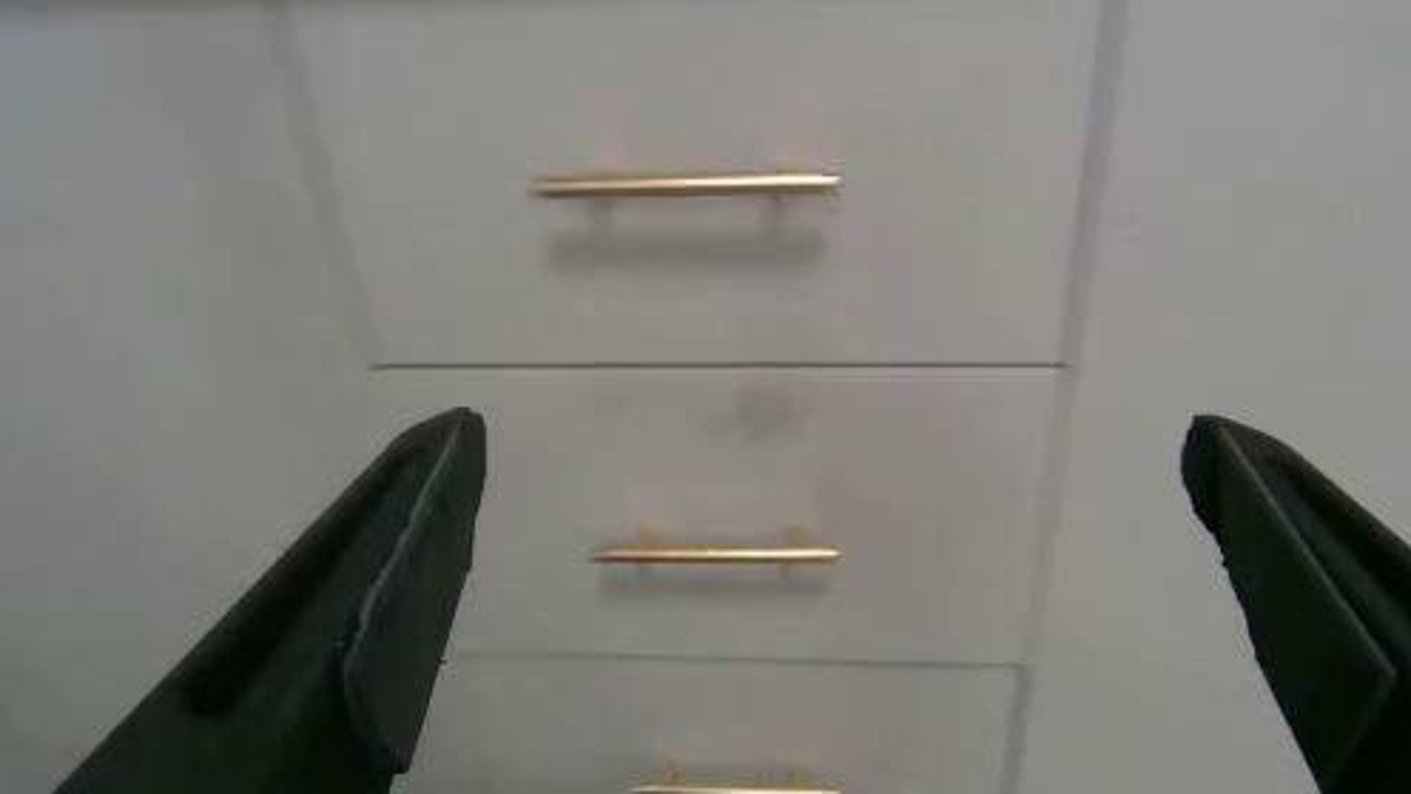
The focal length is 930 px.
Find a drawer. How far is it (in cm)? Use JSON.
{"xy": [880, 69], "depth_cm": 42.5}
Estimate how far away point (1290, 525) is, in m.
0.103
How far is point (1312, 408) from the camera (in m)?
0.508
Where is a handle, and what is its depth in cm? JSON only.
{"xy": [667, 183], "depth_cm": 45.2}
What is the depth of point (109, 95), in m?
0.455
